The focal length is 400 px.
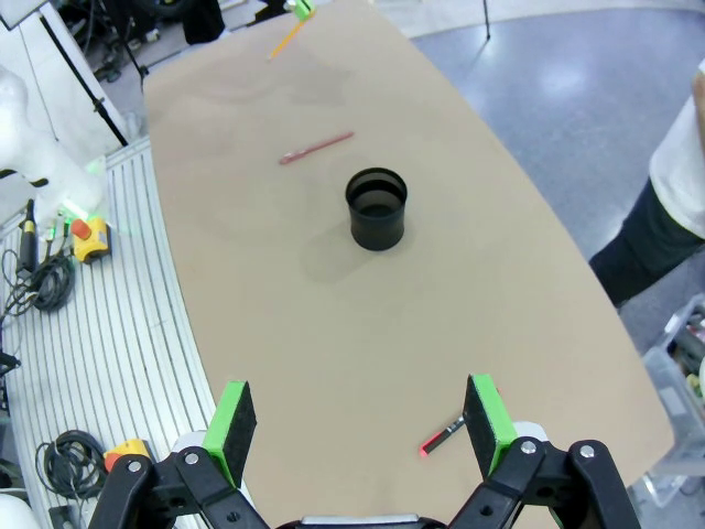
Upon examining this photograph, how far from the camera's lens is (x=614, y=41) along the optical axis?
2177 millimetres

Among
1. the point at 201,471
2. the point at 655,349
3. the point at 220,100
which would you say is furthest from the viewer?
the point at 655,349

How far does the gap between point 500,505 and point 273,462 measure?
482 millimetres

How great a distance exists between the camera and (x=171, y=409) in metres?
0.658

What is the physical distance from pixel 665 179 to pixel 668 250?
0.625 ft

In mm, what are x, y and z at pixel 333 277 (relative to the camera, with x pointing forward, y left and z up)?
(588, 28, -3)

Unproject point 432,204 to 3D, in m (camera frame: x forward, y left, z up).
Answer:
(0.623, -0.128, 0.112)

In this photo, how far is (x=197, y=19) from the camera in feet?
5.259

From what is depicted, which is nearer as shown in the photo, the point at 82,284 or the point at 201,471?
the point at 201,471

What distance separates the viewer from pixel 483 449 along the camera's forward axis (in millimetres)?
110

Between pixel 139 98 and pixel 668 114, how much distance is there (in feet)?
11.426

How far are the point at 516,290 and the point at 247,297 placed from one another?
0.400 m

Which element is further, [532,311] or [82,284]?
[82,284]

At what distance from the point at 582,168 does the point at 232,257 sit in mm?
1837

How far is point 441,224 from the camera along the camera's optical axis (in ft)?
1.996

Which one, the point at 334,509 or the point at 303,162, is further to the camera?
the point at 303,162

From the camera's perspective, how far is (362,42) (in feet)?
2.609

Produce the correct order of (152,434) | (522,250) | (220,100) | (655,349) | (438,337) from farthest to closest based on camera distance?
(655,349)
(220,100)
(152,434)
(522,250)
(438,337)

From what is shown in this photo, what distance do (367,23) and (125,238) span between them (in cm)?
75.6

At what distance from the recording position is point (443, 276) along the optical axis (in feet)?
1.891

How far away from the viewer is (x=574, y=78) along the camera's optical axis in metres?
2.006

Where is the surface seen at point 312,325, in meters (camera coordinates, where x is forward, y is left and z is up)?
(0.563, 0.056, -0.072)

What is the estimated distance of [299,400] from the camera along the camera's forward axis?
0.524 metres
